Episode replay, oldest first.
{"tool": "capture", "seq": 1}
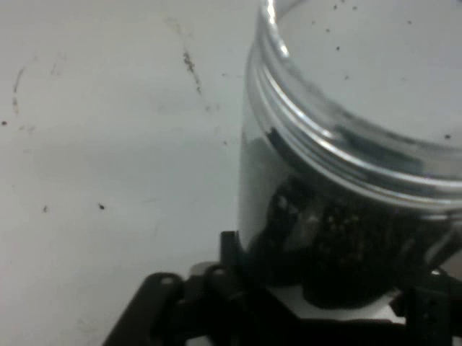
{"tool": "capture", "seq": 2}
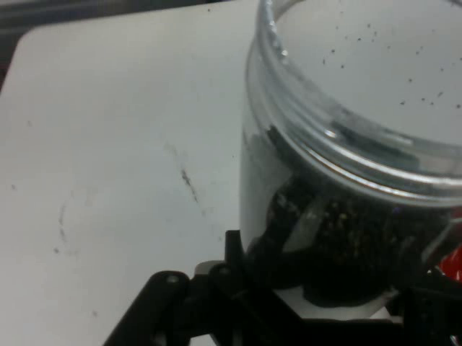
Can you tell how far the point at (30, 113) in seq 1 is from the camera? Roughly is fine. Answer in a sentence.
The point at (30, 113) in seq 1 lies at roughly 0.28 m from the camera.
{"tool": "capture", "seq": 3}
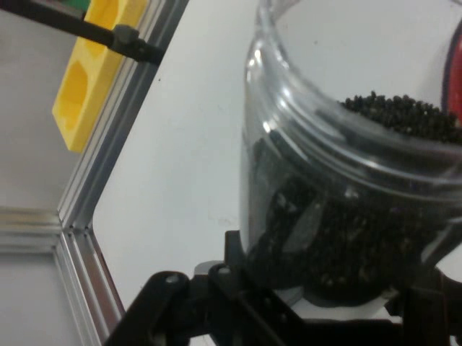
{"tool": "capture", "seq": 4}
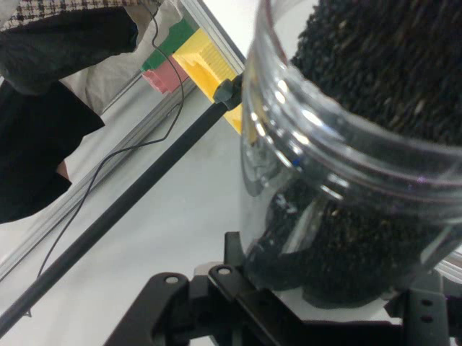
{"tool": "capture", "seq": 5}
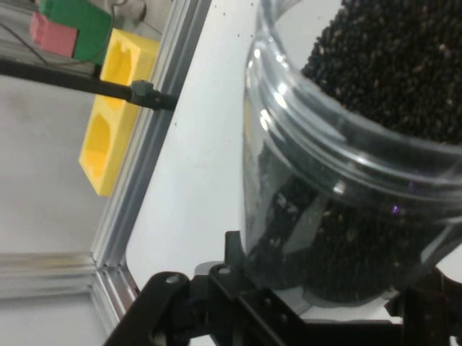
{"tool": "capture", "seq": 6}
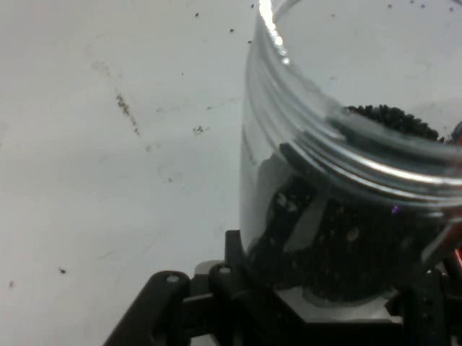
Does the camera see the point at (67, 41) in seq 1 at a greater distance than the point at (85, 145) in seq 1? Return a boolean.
true
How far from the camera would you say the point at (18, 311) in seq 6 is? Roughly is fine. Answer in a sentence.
In camera coordinates, the point at (18, 311) in seq 6 has a depth of 0.26 m.
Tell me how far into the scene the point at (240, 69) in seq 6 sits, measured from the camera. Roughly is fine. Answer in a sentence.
The depth of the point at (240, 69) in seq 6 is 0.32 m.
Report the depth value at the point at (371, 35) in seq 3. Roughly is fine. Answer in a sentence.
By my estimate, the point at (371, 35) in seq 3 is 0.33 m from the camera.
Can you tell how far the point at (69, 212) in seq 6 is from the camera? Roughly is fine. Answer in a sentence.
Seen from the camera, the point at (69, 212) in seq 6 lies at a depth of 0.28 m.
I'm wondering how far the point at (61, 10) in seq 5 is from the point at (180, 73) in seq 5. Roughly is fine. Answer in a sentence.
The direct distance between the point at (180, 73) in seq 5 and the point at (61, 10) in seq 5 works out to 1.31 m.
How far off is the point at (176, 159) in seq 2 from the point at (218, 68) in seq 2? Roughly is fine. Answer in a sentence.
The distance of the point at (218, 68) in seq 2 from the point at (176, 159) in seq 2 is about 0.13 m.
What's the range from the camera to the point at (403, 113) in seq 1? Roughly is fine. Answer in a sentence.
By my estimate, the point at (403, 113) in seq 1 is 0.29 m from the camera.
